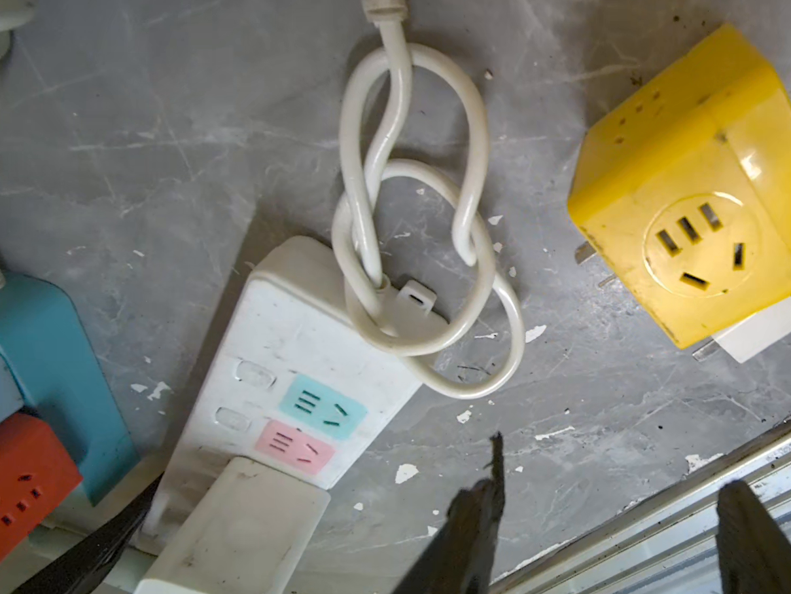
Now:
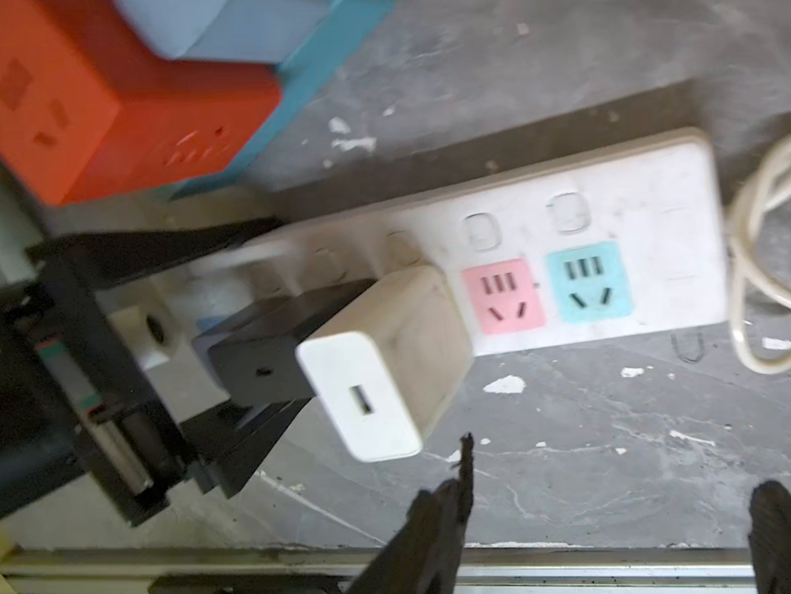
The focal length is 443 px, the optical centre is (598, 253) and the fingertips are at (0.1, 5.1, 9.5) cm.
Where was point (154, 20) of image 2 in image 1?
out of view
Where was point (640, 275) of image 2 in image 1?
[340, 383]
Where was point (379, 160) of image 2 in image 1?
[179, 391]
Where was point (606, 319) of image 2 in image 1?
[360, 423]
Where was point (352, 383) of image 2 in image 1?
out of view
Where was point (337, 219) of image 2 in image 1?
[170, 459]
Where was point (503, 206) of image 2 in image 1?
[220, 398]
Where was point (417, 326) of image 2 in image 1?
[223, 523]
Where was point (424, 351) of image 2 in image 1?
[239, 537]
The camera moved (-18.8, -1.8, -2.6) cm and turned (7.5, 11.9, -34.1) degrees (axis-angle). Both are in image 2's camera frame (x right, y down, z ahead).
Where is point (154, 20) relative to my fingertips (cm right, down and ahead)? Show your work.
In image 1: out of view, so can't triangulate
Depth ≈ 14.0 cm
Right of the camera ≈ -14.2 cm
Down from the camera ≈ -6.9 cm
From the fingertips = (right, down, depth) - fingertips = (-14.2, -6.9, 14.0) - (0.1, 5.1, 9.5) = (-14.3, -12.0, 4.5) cm
Between the fingers? no
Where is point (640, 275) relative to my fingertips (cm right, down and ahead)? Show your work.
In image 1: (340, 383)
Lens distortion: small
Without the rotation = (340, 383) rotated by (-7.5, -11.9, 34.1) degrees = (137, 238)
Shift in x = 137 - 640 = -503 px
Pixels from centre = 137 - 598 = -461 px
Depth = (focal length * move right - pixels from centre * move ahead) / shift = (443 * (-18.8) - (-461) * (-2.6)) / (-503) = (-8328.4 - 1198.6) / (-503) = -9527 / (-503) = 18.9 cm
Right of the camera = (x - centre x) * depth / focal length = (640 - 598) * 18.9 / 443 = 1.8 cm
Down from the camera = (y - centre y) * depth / focal length = (275 - 253) * 18.9 / 443 = 0.9 cm
From the fingertips = (right, down, depth) - fingertips = (1.8, 0.9, 18.9) - (0.1, 5.1, 9.5) = (1.7, -4.2, 9.4) cm
Between the fingers? no
